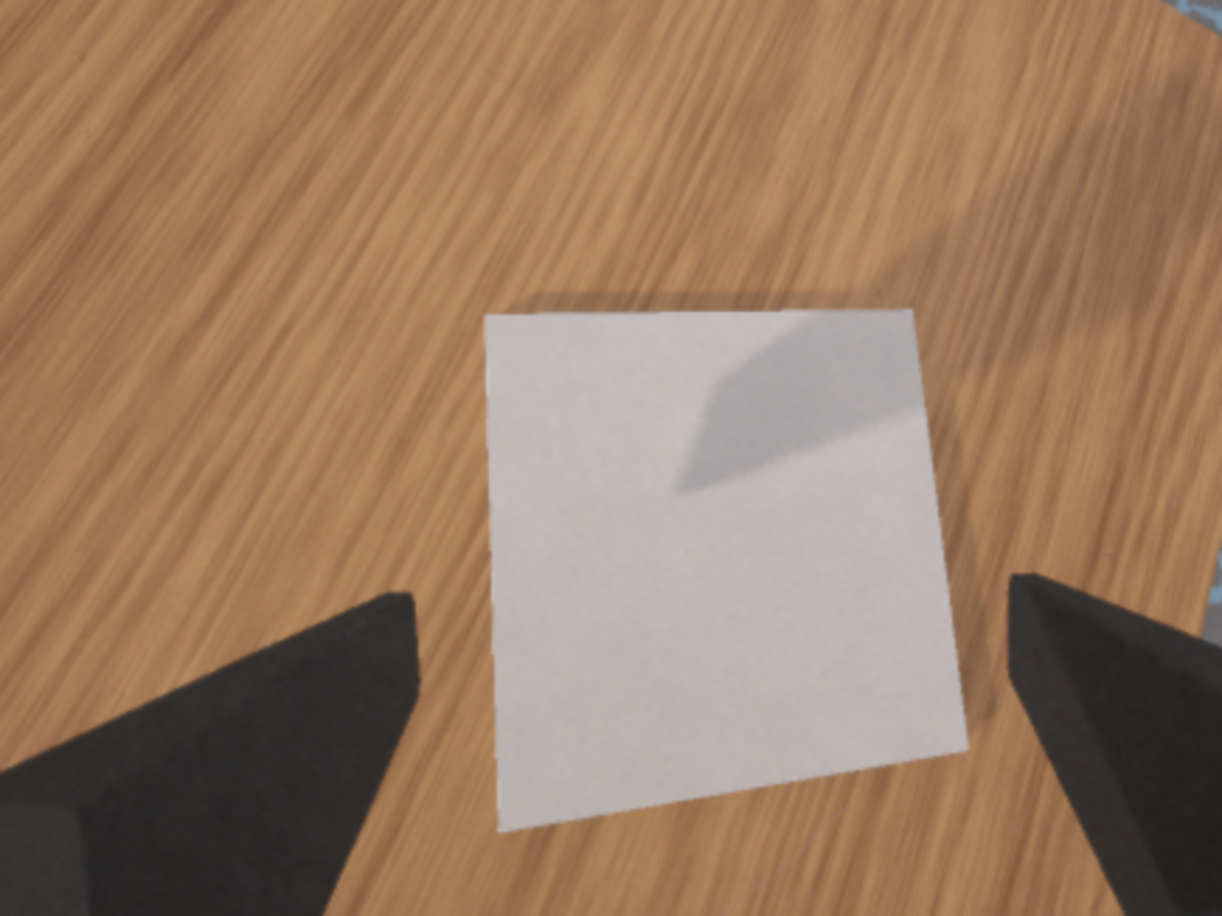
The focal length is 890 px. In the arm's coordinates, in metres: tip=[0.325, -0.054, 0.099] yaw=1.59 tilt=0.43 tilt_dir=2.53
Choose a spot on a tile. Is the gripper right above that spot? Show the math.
Tile: pixel (712, 557)
Spot straight below the gripper: (659, 614)
Offset right in the picture ≈ 0.010 m
Offset up in the picture ≈ 0.010 m
Picture right, in the arm's axes = (cos(yaw), sin(yaw)) = (cos(1.59), sin(1.59)) = (-0.019, 1.000)
Picture up, in the arm's axes = (-sin(yaw), cos(yaw)) = (-1.000, -0.019)
Move = offset right × picture right + offset up × picture up = 0.010 × (-0.019, 1.000) + 0.010 × (-1.000, -0.019) = (-0.010, 0.010) m
Target = tip + move = (0.325, -0.054) + (-0.010, 0.010) = (0.315, -0.044) m
Length of the move = √((-0.010)² + 0.010²) = 0.014 m
Lined up (within 0.02 m)? 0.014 < 0.02, so yes
